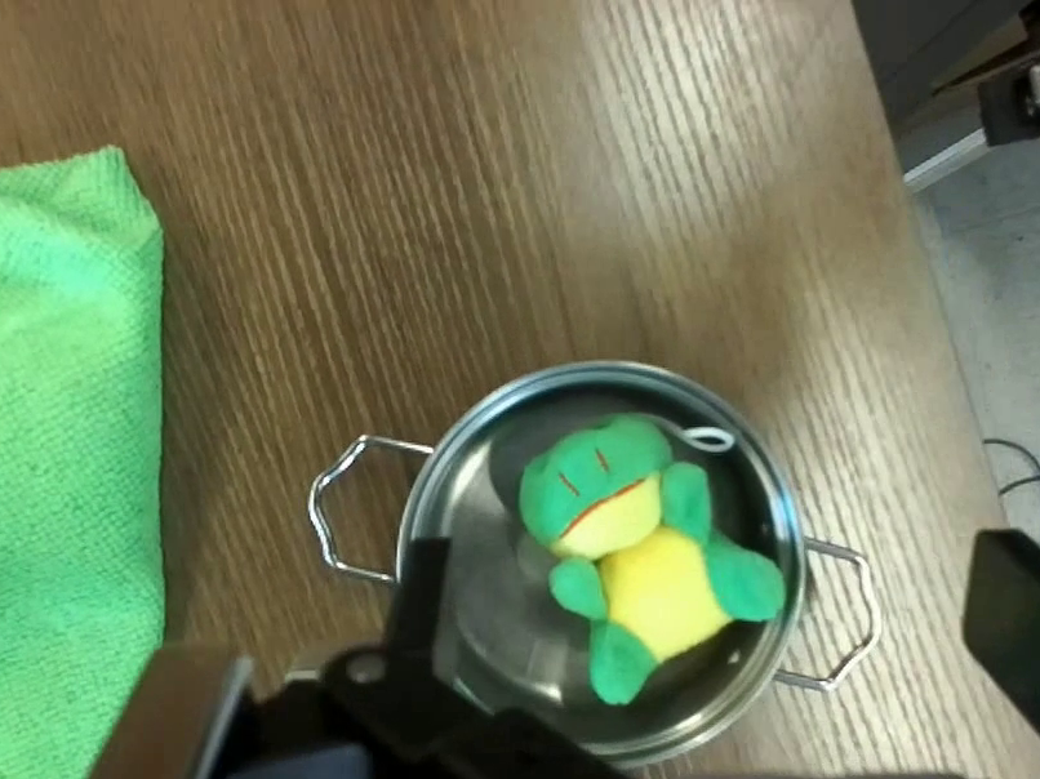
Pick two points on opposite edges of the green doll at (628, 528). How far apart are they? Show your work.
Actual size: about 6.2 cm
Edge pixels: (574, 433), (696, 646)
Apparent size = sqrt((696 - 574)^2 + (646 - 433)^2) = 245 px
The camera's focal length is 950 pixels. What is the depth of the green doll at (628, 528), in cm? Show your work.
Distance from the camera = focal length * actual size / apparent size = 950 * 6.2 / 245 = 24.0 cm
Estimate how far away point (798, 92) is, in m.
0.269
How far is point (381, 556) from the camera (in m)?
0.264
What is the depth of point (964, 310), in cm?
118.5
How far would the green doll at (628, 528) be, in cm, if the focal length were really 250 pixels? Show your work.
Distance from the camera = focal length * actual size / apparent size = 250 * 6.2 / 245 = 6.3 cm
